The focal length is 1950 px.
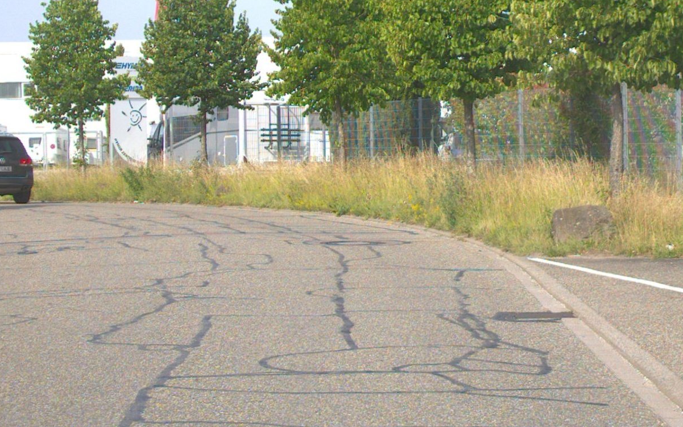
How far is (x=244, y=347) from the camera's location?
13413 mm

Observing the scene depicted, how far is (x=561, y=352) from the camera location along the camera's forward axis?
13.3 metres

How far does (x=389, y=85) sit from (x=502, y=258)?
1585 centimetres

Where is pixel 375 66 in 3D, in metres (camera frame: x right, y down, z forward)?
(0.65, -2.82, 37.52)

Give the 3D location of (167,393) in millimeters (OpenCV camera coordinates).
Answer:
(-989, 1019, 11121)

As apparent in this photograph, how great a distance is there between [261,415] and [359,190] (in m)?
24.7

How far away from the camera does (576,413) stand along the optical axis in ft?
34.4

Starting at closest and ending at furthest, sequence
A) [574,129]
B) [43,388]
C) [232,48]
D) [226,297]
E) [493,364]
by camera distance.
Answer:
[43,388]
[493,364]
[226,297]
[574,129]
[232,48]

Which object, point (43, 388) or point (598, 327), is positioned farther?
point (598, 327)

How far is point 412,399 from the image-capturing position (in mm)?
10966

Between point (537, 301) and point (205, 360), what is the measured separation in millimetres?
5120

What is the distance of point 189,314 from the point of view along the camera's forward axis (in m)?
15.7

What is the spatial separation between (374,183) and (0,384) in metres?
23.4

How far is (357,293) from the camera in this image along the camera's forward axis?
1789cm

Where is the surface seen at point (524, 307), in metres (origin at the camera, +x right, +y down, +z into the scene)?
(1.55, 0.79, 16.52)

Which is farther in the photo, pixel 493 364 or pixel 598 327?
pixel 598 327

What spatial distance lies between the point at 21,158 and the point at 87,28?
6.53 metres

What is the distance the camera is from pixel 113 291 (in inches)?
723

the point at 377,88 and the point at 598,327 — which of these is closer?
the point at 598,327

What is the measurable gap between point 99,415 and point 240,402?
34.2 inches

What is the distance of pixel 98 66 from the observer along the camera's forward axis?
165ft

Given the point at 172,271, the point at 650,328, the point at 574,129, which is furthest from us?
the point at 574,129

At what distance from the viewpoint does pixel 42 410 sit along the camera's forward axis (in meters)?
10.6
